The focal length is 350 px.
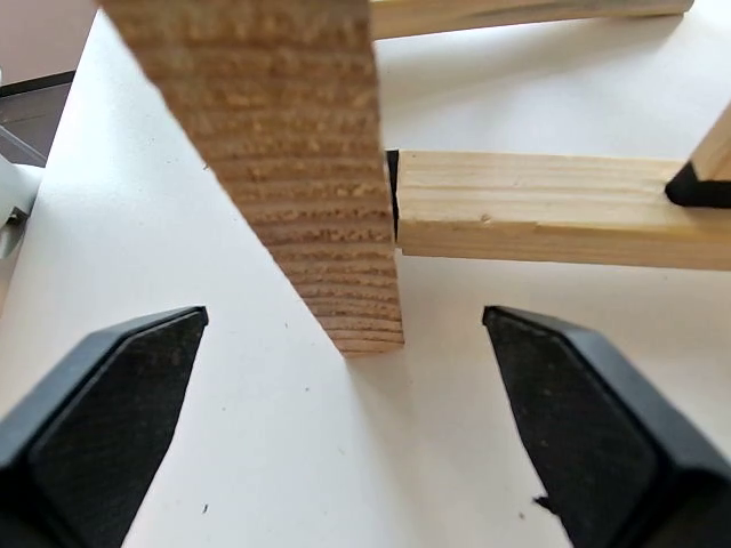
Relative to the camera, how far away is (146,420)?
0.071 meters

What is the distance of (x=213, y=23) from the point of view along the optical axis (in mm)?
37

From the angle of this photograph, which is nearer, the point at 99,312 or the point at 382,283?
the point at 382,283

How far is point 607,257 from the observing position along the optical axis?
109 mm

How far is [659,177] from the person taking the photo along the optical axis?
0.108m

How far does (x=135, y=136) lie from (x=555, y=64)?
0.781 feet

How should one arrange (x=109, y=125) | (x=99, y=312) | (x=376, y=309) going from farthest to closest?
(x=109, y=125), (x=99, y=312), (x=376, y=309)

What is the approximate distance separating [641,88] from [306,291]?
217 mm

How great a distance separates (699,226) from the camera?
100 mm

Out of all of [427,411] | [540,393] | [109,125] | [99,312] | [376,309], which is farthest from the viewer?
[109,125]

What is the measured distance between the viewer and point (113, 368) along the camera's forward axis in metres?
0.062

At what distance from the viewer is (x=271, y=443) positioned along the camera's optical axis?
0.381 feet

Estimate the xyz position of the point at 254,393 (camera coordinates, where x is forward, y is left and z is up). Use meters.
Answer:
(0.124, 0.036, -0.035)

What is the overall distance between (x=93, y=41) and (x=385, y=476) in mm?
340

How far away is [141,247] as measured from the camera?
0.522ft

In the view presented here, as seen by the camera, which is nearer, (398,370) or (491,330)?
(491,330)

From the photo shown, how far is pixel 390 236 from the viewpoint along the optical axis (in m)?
0.068

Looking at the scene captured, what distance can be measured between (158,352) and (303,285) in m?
0.034

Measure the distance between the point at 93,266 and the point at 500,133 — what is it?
0.202m

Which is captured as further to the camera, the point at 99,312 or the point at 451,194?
the point at 99,312

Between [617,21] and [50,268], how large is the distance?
0.342m

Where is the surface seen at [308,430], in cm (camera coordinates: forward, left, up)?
(11.7, 1.5, -4.6)

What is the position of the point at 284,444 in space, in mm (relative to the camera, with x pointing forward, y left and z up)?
(116, 23, -50)
